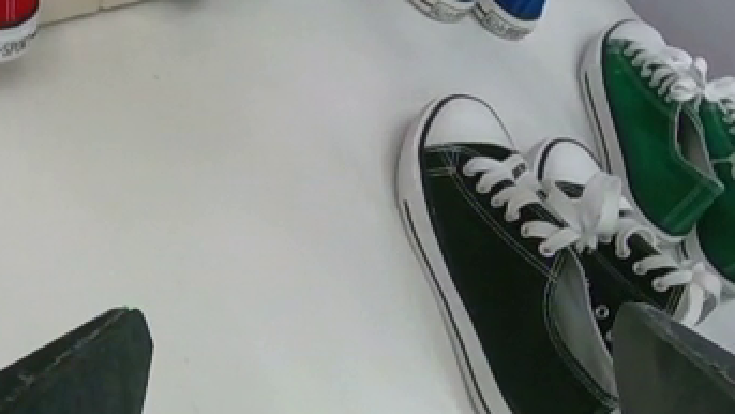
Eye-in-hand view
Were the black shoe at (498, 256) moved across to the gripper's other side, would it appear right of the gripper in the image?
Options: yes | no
no

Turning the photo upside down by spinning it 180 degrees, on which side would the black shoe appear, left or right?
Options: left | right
left

